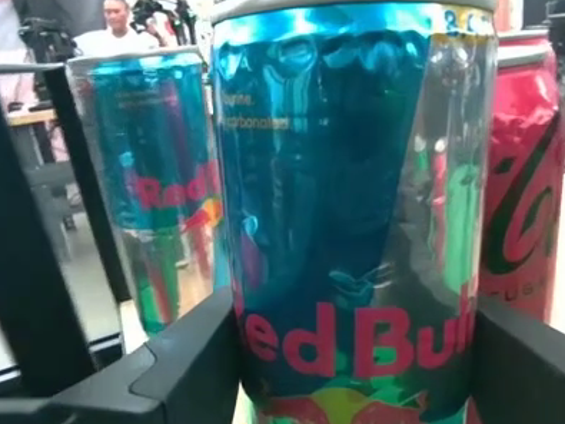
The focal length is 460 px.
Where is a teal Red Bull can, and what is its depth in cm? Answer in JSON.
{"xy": [346, 222], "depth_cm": 6.9}
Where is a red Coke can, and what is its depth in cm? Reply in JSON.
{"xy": [519, 179], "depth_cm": 11.3}
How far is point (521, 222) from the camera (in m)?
0.117
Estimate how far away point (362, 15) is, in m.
0.062
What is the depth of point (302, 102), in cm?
6.5
